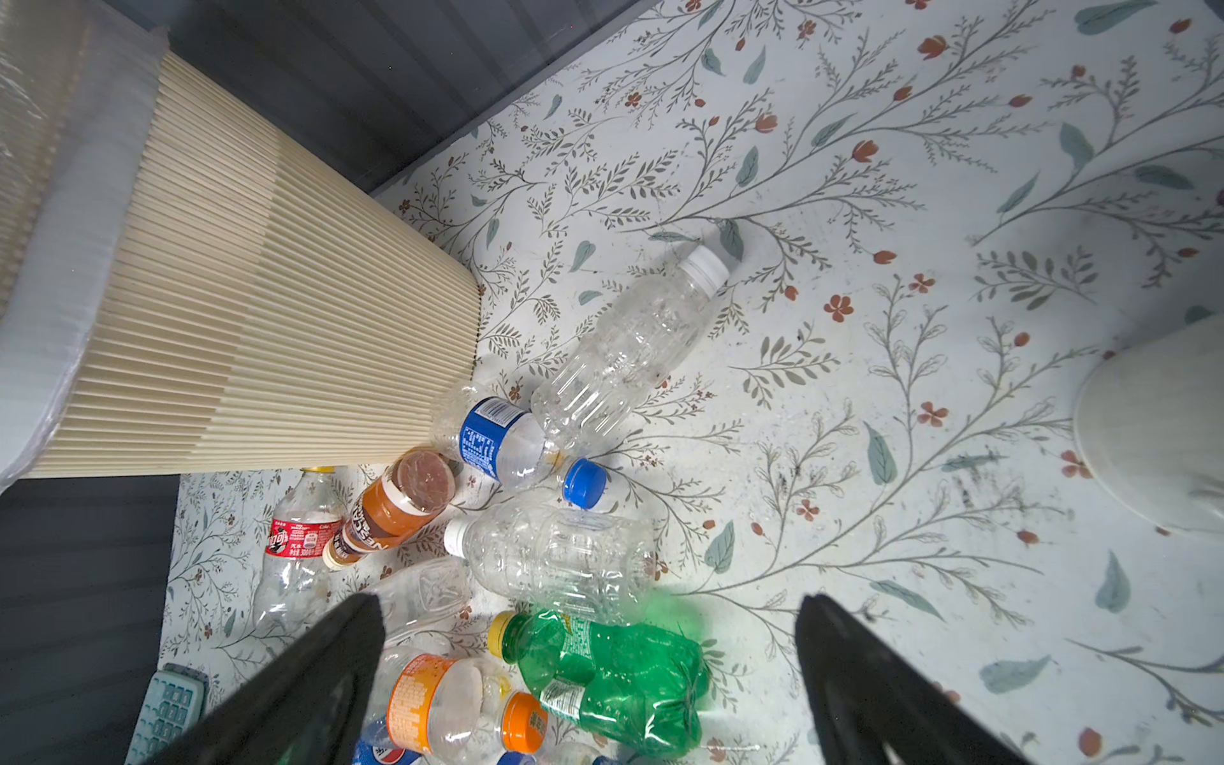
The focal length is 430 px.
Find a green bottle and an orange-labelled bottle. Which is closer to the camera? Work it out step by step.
Green bottle: at (622, 681), depth: about 25.9 cm
Orange-labelled bottle: at (410, 495), depth: about 34.9 cm
Depths: 25.9 < 34.9
Closer to the camera: green bottle
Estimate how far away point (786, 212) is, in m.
0.309
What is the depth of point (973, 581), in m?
0.226
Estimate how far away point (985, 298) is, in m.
0.247
